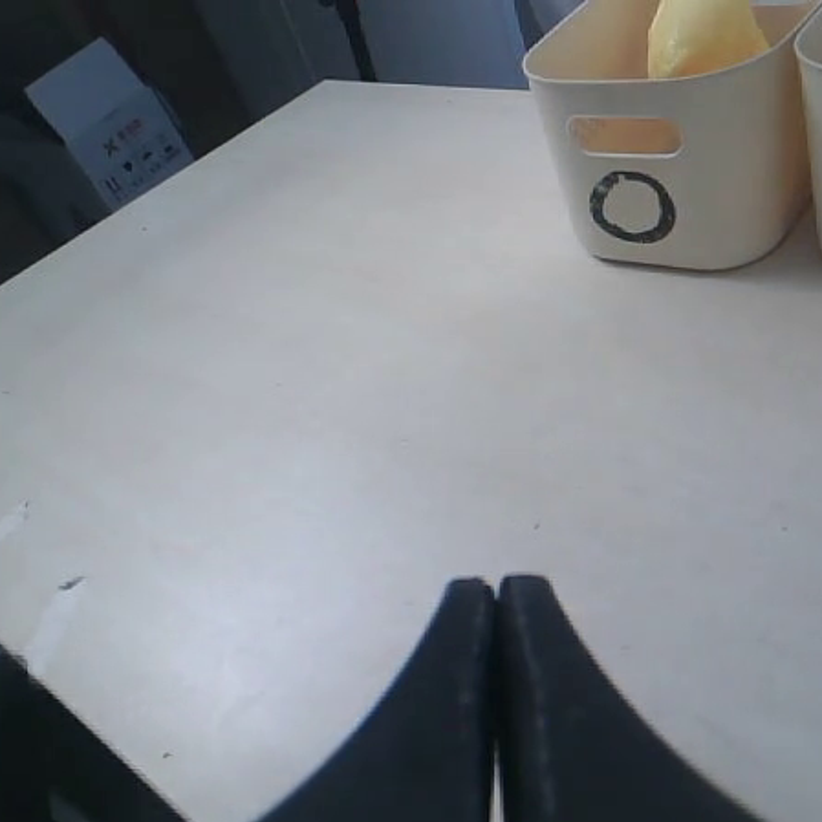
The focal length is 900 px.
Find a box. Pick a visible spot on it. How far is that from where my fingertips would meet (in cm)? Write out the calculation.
Where the fingertips would meet: at (492, 642), depth ≈ 12.0 cm
Box: at (110, 119), depth ≈ 165.5 cm
Forward = object depth − fingertip depth = 165.5 − 12.0 = 153.5 cm
Right of the fingertips ≈ -70.1 cm
Down from the fingertips ≈ -54.7 cm
Total distance = √(forward² + right² + down²) = √(153.5² + (-70.1)² + (-54.7)²) = 177.4 cm
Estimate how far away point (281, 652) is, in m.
0.467
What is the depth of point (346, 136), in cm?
98.8
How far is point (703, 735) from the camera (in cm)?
37.3
